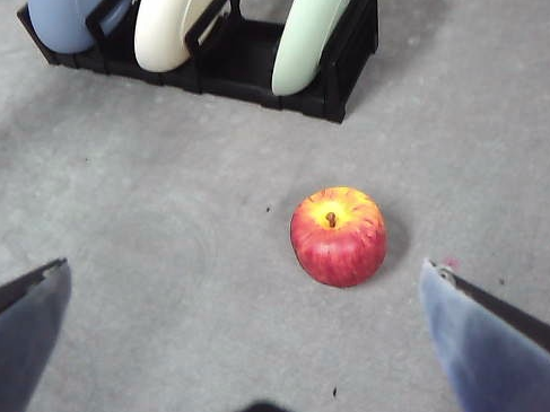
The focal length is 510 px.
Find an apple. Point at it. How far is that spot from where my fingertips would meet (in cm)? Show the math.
Where the fingertips would meet: at (257, 272), depth ≈ 13.4 cm
Apple: at (337, 224), depth ≈ 37.1 cm
Ahead = object depth − fingertip depth = 37.1 − 13.4 = 23.7 cm
Right of the fingertips ≈ 5.8 cm
Down from the fingertips ≈ 1.0 cm
Total distance = √(ahead² + right² + down²) = √(23.7² + 5.8² + 1.0²) = 24.4 cm
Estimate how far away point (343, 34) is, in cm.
46.4
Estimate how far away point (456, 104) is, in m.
0.49
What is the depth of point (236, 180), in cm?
48.7
